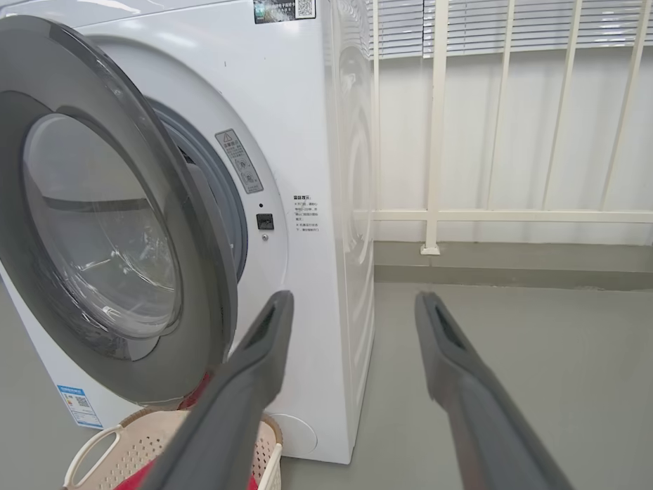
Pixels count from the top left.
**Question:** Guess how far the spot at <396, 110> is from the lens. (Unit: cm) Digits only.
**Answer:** 140

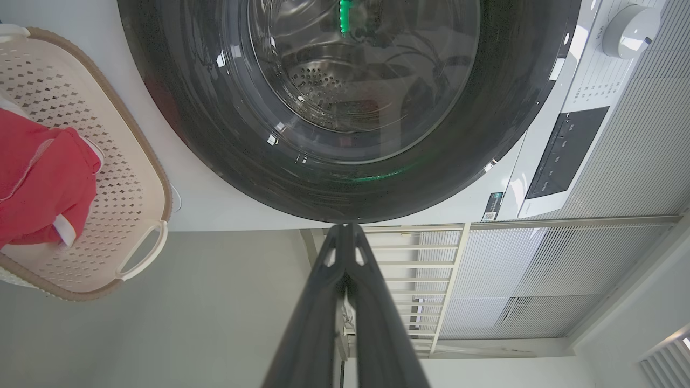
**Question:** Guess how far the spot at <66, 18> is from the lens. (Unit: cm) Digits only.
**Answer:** 32

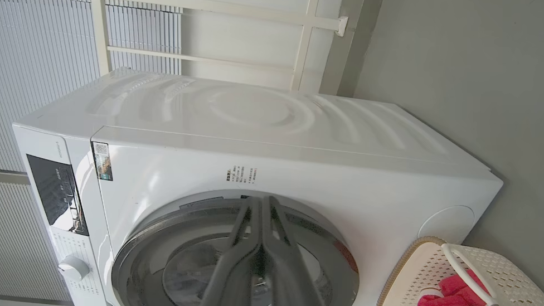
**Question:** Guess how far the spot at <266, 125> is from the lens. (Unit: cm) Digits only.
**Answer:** 54

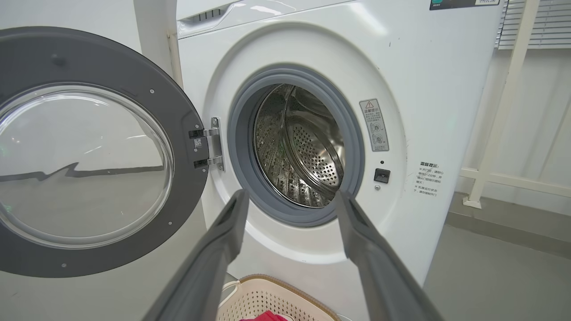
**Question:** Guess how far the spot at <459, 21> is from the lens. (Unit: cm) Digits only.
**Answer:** 24

